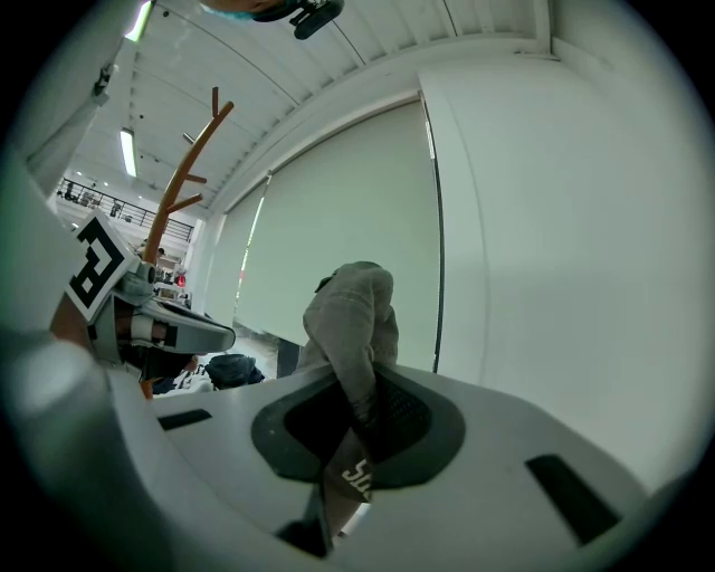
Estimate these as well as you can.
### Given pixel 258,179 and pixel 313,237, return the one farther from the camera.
pixel 258,179

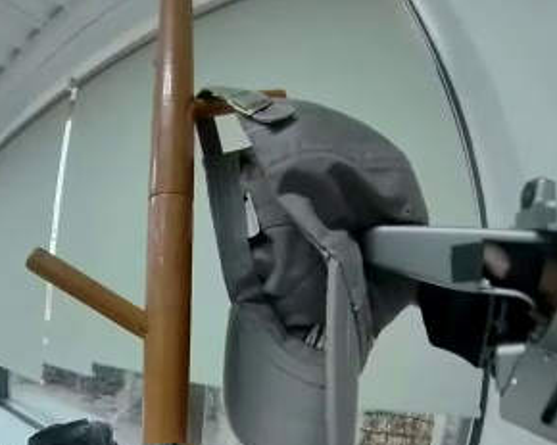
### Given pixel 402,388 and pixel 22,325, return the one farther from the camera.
pixel 22,325

